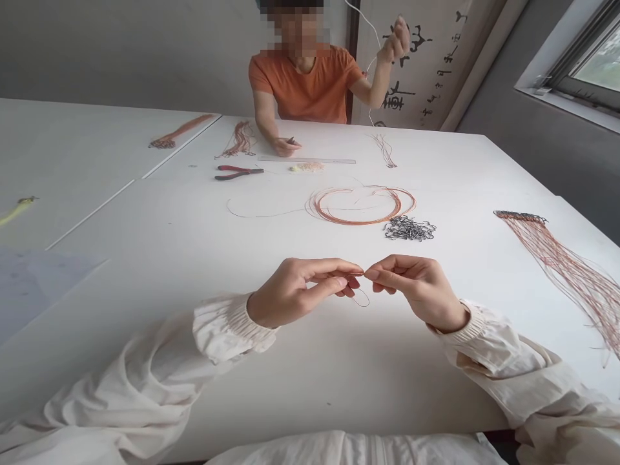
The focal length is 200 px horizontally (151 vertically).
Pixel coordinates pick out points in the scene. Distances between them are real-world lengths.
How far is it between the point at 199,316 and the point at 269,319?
0.222ft

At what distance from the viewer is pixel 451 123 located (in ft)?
4.204

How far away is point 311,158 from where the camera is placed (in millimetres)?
692

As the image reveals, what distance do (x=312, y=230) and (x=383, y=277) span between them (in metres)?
0.275

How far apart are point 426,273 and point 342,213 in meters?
0.317

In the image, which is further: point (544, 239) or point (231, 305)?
point (544, 239)

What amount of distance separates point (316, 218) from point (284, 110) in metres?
0.771

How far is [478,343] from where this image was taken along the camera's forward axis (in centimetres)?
17.3

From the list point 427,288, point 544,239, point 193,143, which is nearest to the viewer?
point 427,288

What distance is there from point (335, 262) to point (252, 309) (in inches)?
3.89

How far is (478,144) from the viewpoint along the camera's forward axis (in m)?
0.704

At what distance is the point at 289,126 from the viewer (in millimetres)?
908

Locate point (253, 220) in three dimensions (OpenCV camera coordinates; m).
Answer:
(-0.119, -0.036, 0.511)

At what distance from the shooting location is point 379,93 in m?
0.691

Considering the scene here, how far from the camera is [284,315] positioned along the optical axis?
0.201 metres

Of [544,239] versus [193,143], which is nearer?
[544,239]

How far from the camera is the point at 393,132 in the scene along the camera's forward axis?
2.722 ft

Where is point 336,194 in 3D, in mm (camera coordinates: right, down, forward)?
(73, -135, 542)

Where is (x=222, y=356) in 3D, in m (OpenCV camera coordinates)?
(-0.071, 0.142, 0.201)

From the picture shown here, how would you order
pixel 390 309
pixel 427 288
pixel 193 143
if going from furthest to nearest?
pixel 193 143
pixel 390 309
pixel 427 288

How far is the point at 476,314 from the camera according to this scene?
0.602ft

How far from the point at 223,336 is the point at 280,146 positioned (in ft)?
2.105

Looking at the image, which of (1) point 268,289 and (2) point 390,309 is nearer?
(1) point 268,289
